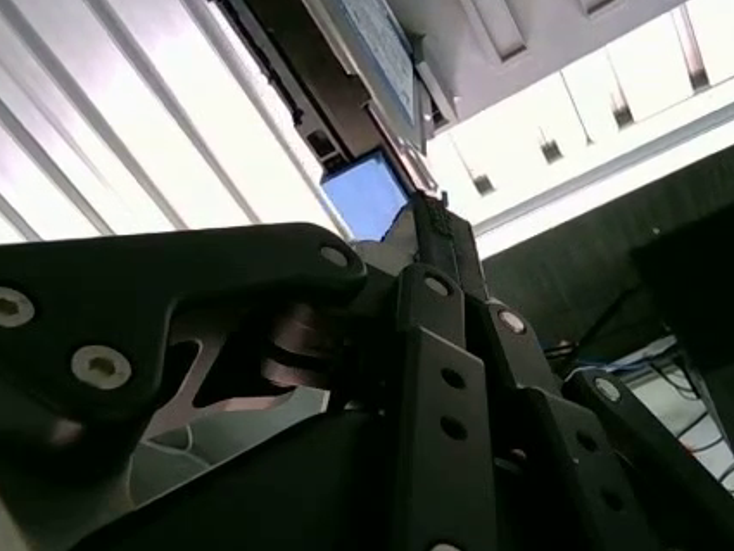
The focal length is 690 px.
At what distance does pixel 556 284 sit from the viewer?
1374 millimetres

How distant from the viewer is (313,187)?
14.82 inches

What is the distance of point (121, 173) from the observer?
1.227 ft

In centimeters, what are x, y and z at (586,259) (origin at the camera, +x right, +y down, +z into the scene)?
(43.4, -3.0, 134.1)

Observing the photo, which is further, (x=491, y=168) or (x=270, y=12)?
(x=491, y=168)

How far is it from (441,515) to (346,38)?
0.510ft

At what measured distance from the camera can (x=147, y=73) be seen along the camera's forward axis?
1.132 ft

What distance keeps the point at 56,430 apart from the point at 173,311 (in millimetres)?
22

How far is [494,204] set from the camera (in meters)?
0.38

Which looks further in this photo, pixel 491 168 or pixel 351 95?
pixel 491 168

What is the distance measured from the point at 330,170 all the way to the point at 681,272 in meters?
1.17

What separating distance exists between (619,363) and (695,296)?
0.564ft

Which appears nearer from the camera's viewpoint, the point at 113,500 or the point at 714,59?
the point at 113,500

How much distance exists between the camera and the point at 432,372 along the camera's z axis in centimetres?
9.1

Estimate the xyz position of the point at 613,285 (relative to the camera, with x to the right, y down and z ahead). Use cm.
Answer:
(50.0, 2.1, 137.0)

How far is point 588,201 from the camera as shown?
1.227ft

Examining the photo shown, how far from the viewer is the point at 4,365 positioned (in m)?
0.07
